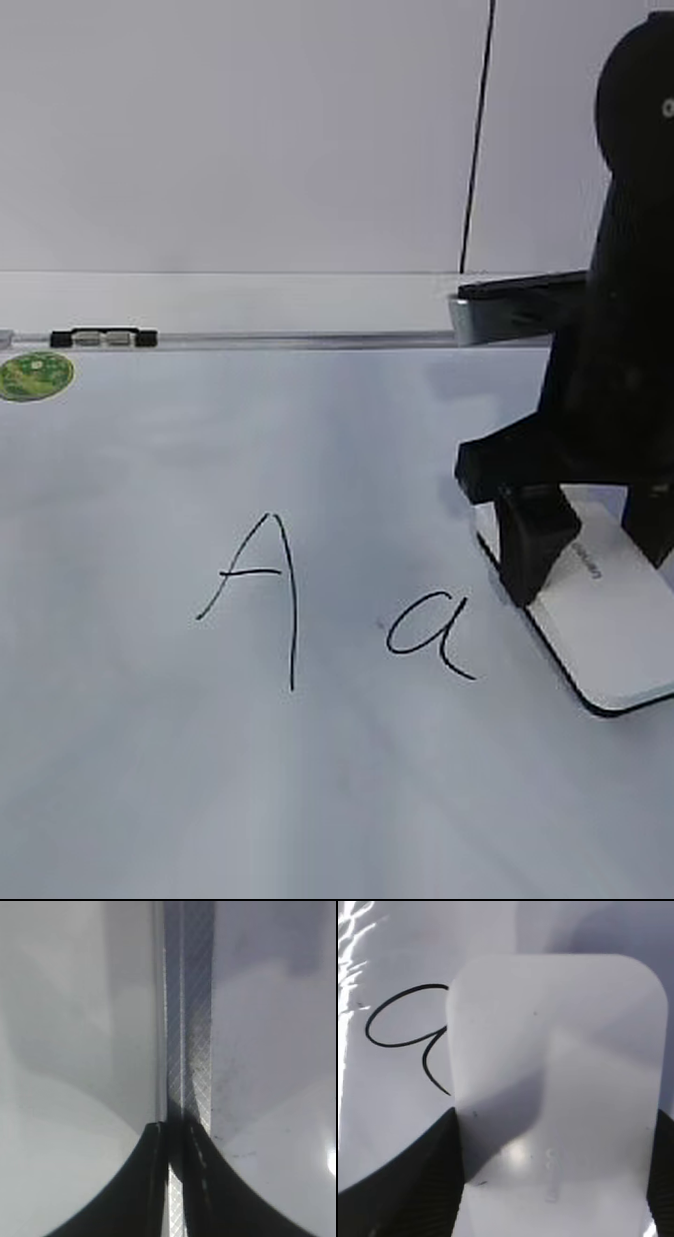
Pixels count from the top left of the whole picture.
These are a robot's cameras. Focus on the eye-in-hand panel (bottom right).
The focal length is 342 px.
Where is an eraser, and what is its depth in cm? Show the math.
Location: (556, 1055)
Edges: (454, 1095), (658, 1095)
Size in pixels = 658 - 454 = 204 px
Physical size ~ 6.3 cm
Distance = focal length * physical size / size in pixels = 342 * 6.3 / 204 = 10.6 cm
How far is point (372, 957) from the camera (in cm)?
15.8
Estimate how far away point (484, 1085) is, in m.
0.106
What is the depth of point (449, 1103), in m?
0.194
